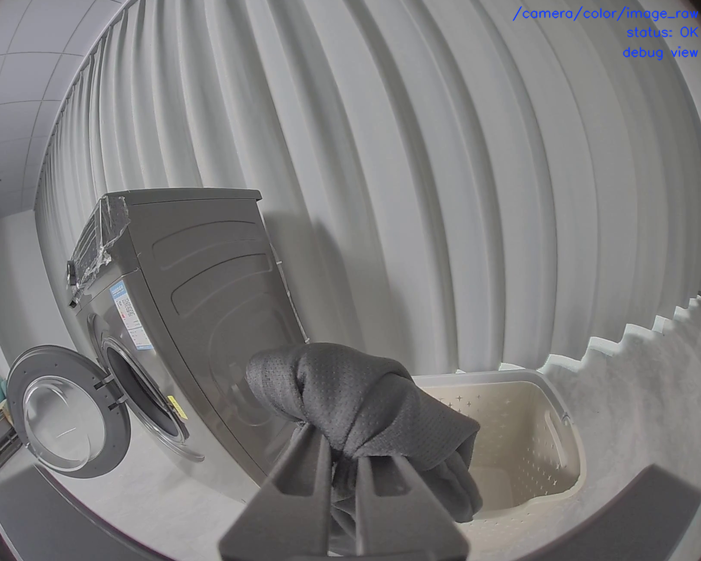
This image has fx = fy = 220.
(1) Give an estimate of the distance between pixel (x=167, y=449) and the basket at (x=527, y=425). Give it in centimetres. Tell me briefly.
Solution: Estimated: 101.7 centimetres.
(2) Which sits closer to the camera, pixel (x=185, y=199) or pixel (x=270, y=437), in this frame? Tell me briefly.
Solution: Pixel (x=185, y=199) is closer.
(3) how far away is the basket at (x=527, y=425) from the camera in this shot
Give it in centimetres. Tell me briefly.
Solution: Around 34.5 centimetres.
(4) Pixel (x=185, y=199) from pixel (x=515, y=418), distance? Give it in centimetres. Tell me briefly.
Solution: They're about 81.1 centimetres apart.
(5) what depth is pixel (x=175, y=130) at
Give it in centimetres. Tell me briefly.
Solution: 71.0 centimetres from the camera.
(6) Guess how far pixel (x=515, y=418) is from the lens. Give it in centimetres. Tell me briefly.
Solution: Maybe 36.8 centimetres.
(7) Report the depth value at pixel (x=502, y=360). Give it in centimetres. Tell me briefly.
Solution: It's roughly 73.4 centimetres from the lens.
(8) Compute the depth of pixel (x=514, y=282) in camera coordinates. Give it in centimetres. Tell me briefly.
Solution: That's 63.8 centimetres.
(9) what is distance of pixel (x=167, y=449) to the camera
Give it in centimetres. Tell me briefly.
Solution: 48.0 centimetres or so.
